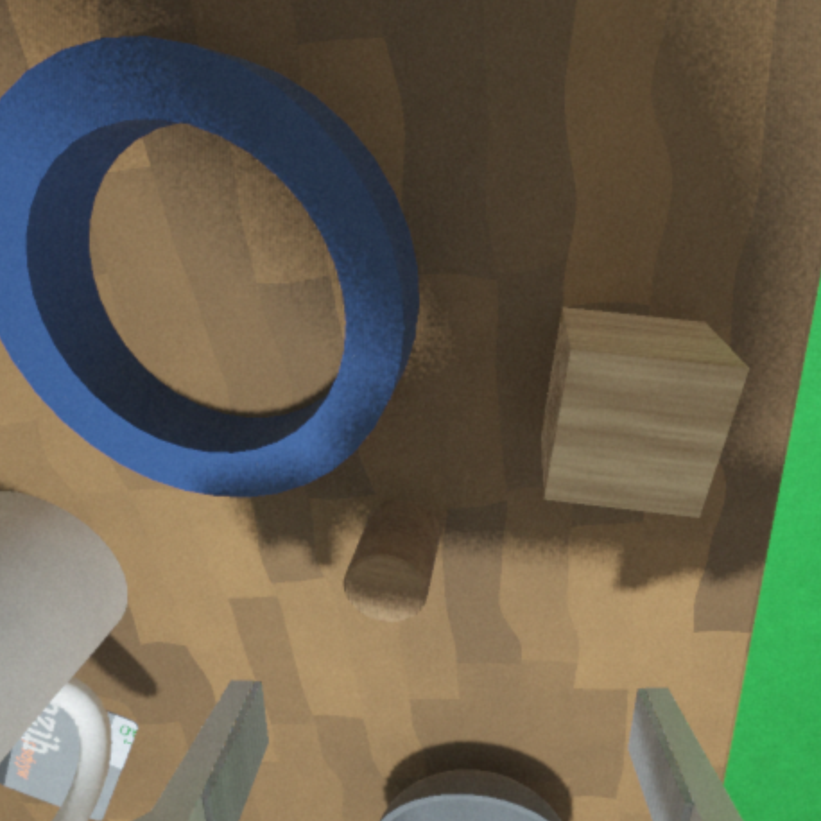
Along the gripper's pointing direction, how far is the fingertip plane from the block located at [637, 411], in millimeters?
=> Approximately 12 mm.
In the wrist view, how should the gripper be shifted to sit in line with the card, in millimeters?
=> 181 mm to the left and 111 mm down, then it's aligned.
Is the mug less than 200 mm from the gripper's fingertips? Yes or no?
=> yes
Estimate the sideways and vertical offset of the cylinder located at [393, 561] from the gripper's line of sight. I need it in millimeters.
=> 15 mm to the left and 26 mm up.
